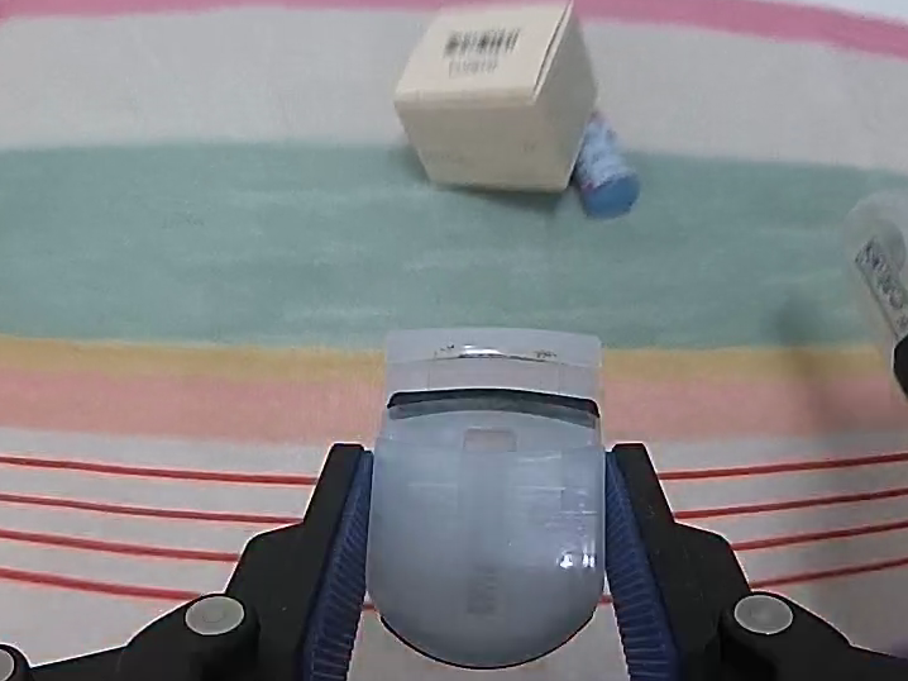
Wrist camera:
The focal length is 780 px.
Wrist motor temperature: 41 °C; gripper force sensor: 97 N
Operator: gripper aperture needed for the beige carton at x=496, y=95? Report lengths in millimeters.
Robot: 69
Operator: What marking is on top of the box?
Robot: There is a black barcode printed on top of the box.
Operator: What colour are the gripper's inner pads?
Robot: Dark blue
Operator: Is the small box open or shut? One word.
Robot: Shut
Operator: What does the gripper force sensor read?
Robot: The gripper force sensor reads 97 N.
